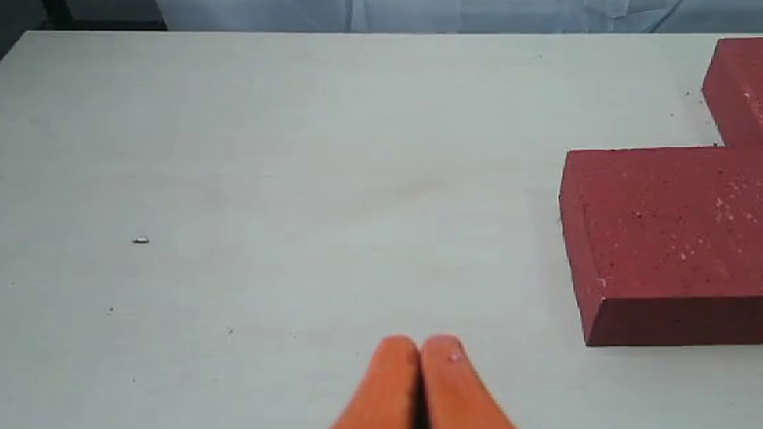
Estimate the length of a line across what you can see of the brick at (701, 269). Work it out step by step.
Real span ≈ 12.5 cm
Edge pixels: (700, 148), (703, 343)
Span in pixels = √((703 − 700)² + (343 − 148)²) = 195 px
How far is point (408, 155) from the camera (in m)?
0.505
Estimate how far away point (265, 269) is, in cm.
43.6
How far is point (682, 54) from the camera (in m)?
0.582
